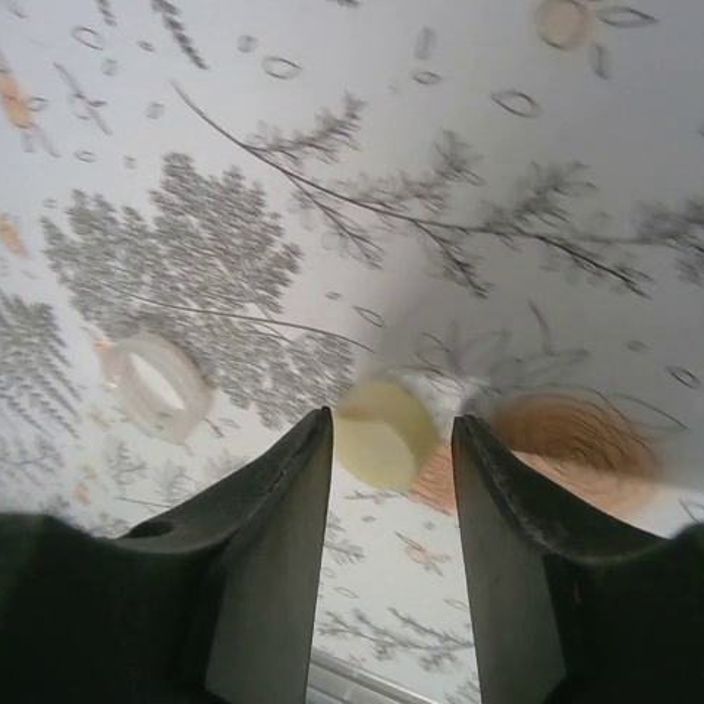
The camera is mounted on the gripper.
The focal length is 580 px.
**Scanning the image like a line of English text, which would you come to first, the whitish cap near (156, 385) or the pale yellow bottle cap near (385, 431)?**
the whitish cap

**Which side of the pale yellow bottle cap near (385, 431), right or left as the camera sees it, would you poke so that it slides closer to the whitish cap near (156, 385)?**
right

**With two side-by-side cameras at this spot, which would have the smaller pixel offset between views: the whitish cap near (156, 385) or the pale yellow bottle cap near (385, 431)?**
the whitish cap

